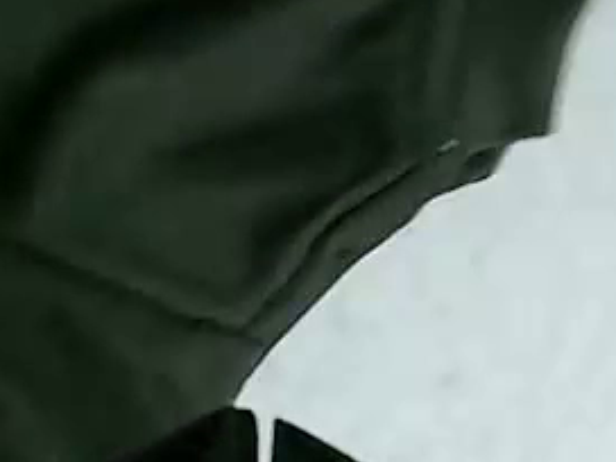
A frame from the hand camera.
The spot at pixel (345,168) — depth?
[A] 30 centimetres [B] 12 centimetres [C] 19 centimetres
[C]

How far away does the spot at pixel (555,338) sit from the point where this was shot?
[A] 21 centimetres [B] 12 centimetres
[A]

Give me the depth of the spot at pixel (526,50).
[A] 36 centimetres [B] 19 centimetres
[B]

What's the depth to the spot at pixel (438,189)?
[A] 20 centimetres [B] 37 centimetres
[A]

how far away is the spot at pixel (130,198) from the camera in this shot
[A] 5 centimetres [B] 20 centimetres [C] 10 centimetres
[B]

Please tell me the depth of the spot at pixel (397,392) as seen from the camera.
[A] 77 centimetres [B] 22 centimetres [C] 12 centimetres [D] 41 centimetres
[B]

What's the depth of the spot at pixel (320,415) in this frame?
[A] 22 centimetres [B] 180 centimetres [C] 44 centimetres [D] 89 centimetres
[A]

